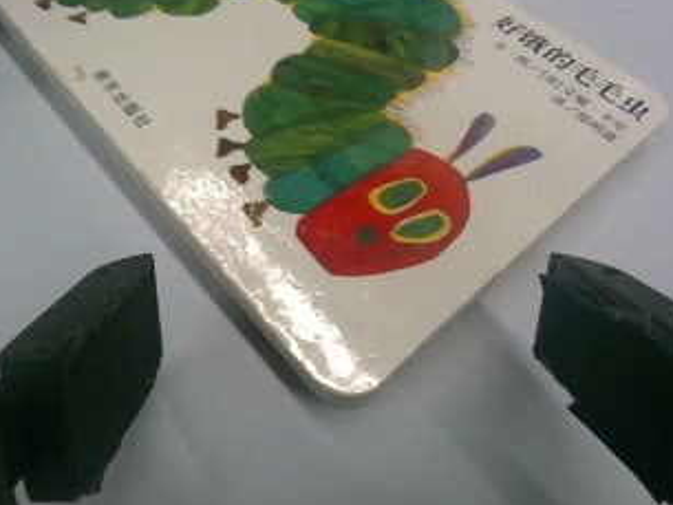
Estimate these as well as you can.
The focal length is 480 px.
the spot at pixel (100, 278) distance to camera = 8 cm.
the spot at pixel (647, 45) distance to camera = 17 cm.
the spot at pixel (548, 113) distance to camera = 13 cm.
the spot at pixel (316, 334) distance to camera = 9 cm.
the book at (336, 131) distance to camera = 12 cm.
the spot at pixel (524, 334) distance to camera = 11 cm.
